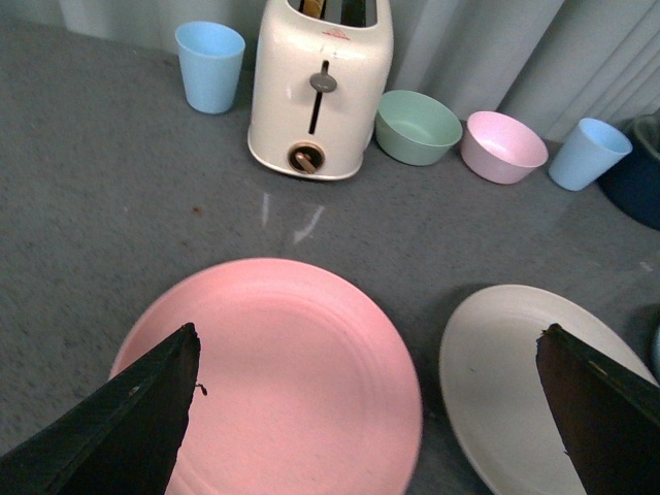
What left-right shift would put the TCP in line with the pink plate at x=310, y=409? (in cm) Return JSON. Positive means right. Answer: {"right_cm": -2.3}
how far ahead of the gripper tips is the pink plate at x=310, y=409 along its axis
(in cm) Return JSON. Answer: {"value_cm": 13.9}
